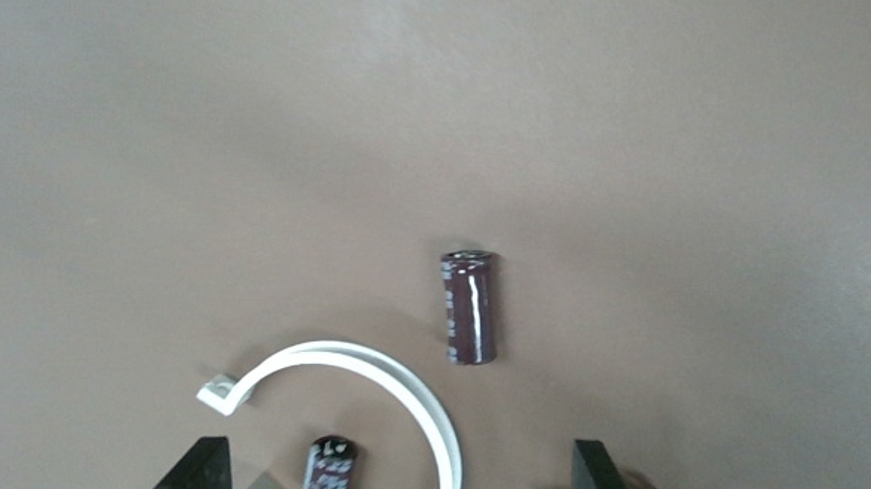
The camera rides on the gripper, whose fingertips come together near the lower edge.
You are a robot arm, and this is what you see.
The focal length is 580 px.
**how far till the fingertips are even with the dark cylindrical electrolytic capacitor at pixel x=467, y=269
Use mm. Just the number.**
158

**What's the depth of the white curved clamp at pixel x=225, y=394 in this frame, in mm? Just the number.**
379

**The dark cylindrical electrolytic capacitor at pixel x=467, y=269 is on the left or the right of the end effector?**
right

